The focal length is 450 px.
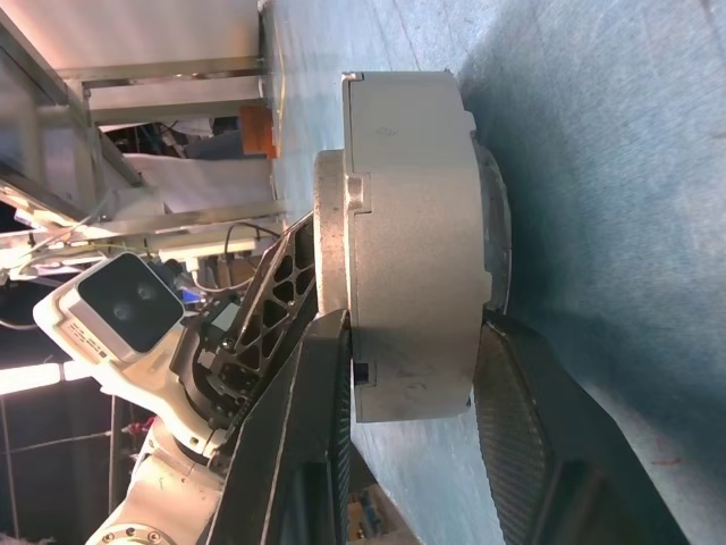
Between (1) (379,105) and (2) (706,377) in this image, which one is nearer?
(2) (706,377)

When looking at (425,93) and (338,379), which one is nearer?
(338,379)

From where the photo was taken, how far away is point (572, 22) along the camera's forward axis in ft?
0.285

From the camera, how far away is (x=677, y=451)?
7.7cm

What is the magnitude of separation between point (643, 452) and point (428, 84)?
0.088 m

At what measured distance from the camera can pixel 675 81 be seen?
6.9 centimetres

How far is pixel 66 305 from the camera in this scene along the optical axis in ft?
0.594

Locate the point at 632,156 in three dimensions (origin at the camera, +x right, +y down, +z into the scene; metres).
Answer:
(0.048, -0.021, 0.078)

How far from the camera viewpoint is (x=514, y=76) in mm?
108

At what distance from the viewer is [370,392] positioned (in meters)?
0.093

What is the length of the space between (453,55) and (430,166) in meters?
0.072

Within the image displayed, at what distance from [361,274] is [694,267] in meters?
0.055

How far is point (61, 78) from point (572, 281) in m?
1.130

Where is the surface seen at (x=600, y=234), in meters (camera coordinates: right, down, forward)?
(0.048, -0.008, 0.088)

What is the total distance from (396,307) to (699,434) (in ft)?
0.178

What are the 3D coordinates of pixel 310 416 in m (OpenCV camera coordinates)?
(-0.007, 0.021, 0.066)

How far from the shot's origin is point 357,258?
0.274ft

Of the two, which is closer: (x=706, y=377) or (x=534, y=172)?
(x=706, y=377)

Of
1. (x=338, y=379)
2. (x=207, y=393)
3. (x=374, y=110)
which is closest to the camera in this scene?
(x=338, y=379)

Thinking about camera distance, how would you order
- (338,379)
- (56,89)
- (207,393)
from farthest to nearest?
1. (56,89)
2. (207,393)
3. (338,379)

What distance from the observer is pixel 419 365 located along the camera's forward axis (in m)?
0.089

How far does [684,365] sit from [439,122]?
6.3cm

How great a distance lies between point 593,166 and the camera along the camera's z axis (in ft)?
0.286
